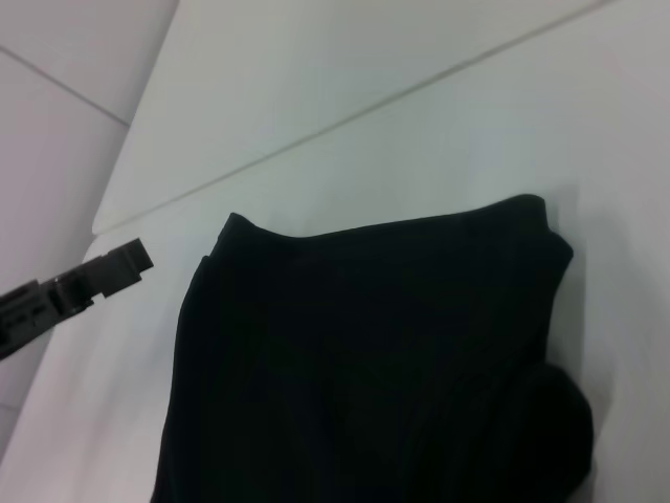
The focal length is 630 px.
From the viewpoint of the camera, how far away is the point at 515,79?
34.6cm

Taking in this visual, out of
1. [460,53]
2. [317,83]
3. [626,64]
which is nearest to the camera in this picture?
[626,64]

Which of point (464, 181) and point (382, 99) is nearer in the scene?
point (464, 181)

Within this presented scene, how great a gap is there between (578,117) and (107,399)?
17.49 inches

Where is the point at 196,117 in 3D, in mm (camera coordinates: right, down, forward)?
(-157, -148, 690)

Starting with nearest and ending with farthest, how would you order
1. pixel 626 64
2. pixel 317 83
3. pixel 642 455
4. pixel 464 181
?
pixel 642 455
pixel 626 64
pixel 464 181
pixel 317 83

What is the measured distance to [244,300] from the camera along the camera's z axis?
0.403 metres

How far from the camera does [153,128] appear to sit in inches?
30.94

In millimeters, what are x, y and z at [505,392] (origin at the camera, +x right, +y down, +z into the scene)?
(65, 55, 254)

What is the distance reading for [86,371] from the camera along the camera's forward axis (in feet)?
2.015

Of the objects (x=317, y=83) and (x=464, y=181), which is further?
(x=317, y=83)

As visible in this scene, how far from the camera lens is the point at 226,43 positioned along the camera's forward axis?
71.7 centimetres

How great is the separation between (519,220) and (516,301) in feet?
0.138

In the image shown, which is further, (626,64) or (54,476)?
(54,476)

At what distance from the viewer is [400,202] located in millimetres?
372

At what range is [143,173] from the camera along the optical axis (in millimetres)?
741

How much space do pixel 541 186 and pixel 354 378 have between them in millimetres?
131

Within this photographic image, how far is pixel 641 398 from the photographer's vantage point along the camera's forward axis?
227mm

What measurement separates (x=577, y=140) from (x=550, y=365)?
0.110 meters

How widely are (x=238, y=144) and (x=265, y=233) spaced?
17.1 centimetres

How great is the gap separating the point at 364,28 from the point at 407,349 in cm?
29.3

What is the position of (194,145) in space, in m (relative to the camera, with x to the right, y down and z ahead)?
(-0.152, -0.113, 0.660)

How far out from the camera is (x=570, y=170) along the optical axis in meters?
0.293
